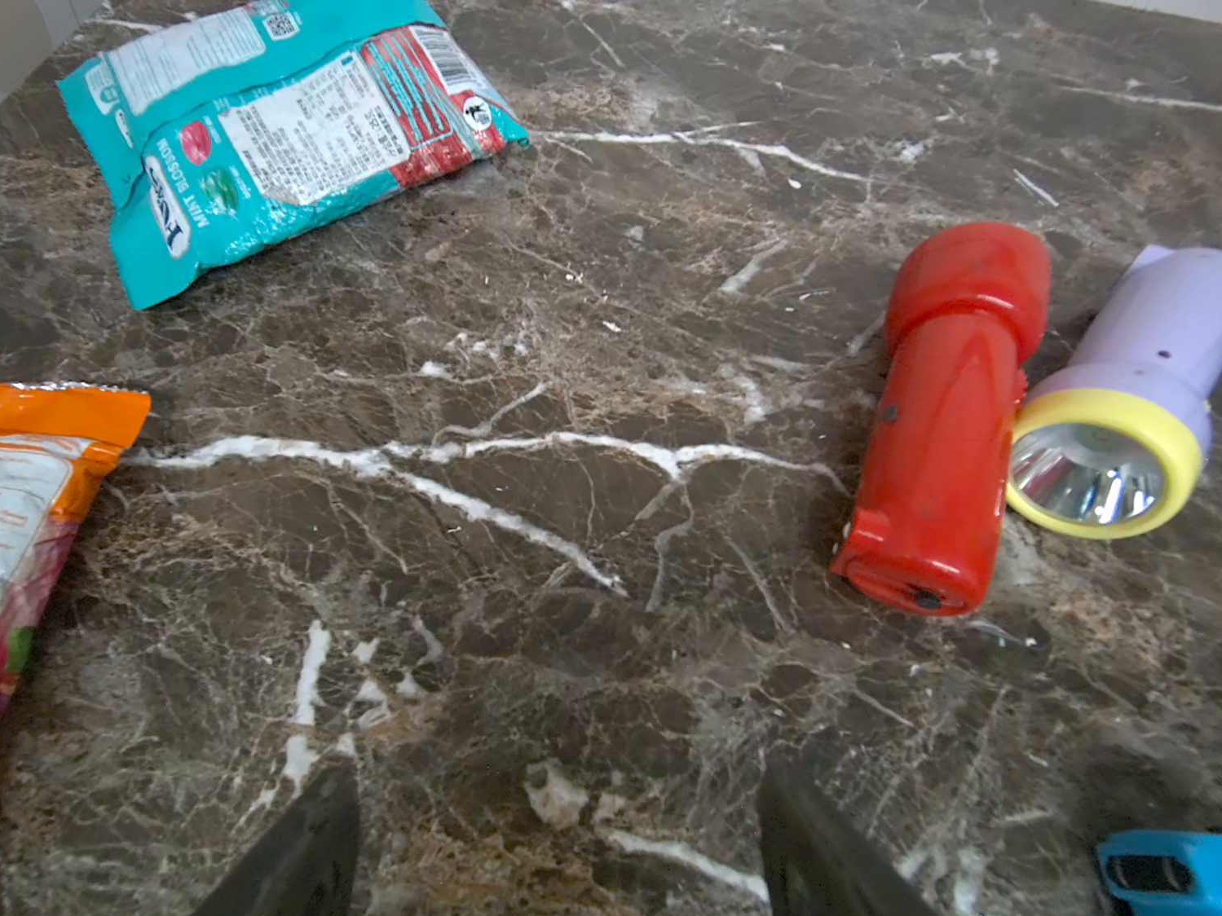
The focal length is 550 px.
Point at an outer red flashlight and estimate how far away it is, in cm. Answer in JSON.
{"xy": [968, 300], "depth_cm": 17.4}
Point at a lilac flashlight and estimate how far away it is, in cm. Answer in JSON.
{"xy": [1115, 419], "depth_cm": 15.1}
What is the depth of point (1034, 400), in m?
0.169
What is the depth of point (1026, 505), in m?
0.180
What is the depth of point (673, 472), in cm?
18.6
